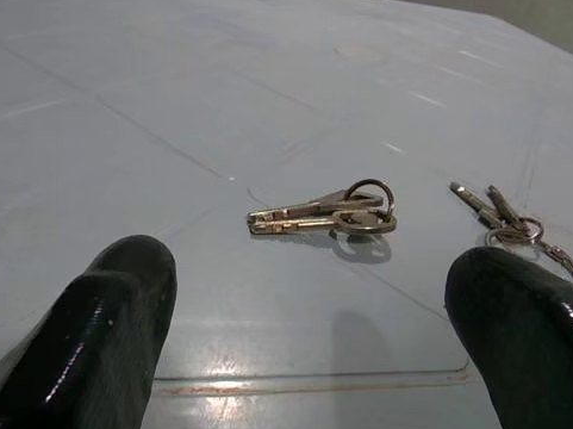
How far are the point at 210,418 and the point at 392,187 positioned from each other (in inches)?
5.88

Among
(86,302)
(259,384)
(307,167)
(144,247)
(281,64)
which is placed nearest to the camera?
(86,302)

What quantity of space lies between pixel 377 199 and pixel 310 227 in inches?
1.35

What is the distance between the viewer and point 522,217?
0.746 ft

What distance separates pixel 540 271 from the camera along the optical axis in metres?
0.084

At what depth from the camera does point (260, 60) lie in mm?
374

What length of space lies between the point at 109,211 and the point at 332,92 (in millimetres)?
205

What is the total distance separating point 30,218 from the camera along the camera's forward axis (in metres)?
0.166

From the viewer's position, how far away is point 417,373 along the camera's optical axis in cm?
14.2

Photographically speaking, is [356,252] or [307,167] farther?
[307,167]

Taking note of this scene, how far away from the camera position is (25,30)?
338 mm

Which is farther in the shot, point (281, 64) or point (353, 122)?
point (281, 64)

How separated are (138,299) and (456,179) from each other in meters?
0.212

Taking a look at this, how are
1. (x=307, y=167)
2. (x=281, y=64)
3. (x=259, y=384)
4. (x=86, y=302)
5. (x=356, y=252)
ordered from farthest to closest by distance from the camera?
(x=281, y=64) → (x=307, y=167) → (x=356, y=252) → (x=259, y=384) → (x=86, y=302)

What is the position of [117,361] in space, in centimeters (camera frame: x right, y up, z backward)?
(-2.4, -2.1, -6.9)

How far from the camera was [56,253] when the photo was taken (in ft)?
0.507

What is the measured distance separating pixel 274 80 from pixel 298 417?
0.260 meters

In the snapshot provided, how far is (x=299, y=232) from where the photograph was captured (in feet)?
0.623

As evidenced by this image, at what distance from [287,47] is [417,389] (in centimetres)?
34.5

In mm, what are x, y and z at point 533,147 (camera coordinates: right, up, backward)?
(161, 44, -318)

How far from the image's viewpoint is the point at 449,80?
42.1 centimetres

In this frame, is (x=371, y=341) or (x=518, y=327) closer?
(x=518, y=327)

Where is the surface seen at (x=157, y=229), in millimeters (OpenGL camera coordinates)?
(-46, -5, -174)
